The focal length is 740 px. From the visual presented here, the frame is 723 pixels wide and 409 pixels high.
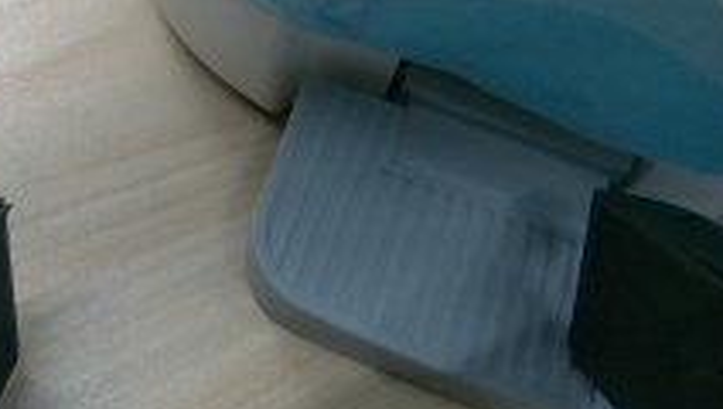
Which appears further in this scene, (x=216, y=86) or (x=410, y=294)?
(x=216, y=86)

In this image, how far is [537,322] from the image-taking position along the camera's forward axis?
0.10m

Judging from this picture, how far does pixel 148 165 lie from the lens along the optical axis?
123 mm

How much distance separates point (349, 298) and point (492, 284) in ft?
0.07

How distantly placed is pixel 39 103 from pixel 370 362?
7.2cm

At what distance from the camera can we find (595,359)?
9.6 centimetres

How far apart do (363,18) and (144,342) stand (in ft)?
0.19

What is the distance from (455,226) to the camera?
104mm

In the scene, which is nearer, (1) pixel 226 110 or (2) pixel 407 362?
(2) pixel 407 362

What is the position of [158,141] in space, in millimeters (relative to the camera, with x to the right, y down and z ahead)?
(-36, -11, 126)

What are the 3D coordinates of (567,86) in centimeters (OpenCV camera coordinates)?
(2.6, -1.5, 10.2)

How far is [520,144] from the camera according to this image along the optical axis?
110 mm

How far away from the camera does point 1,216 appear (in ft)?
0.26

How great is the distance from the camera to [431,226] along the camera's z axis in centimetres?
10.3

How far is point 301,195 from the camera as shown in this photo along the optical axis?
3.97 inches

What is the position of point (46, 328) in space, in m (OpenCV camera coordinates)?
(-0.046, 0.019, 0.104)

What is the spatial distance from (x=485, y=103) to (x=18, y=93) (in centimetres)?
8.0

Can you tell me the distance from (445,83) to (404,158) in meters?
0.01

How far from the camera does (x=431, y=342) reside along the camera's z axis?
0.11 m
